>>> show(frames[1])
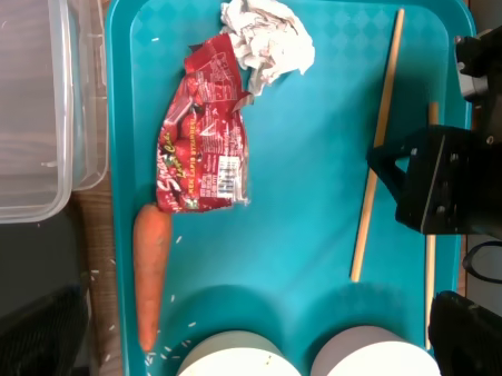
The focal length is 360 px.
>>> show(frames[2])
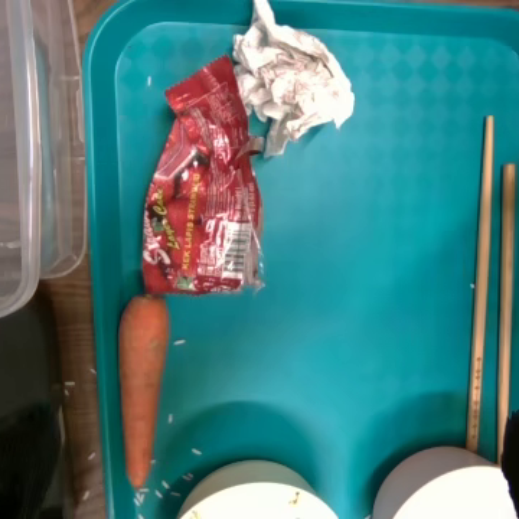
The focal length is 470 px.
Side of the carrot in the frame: left.
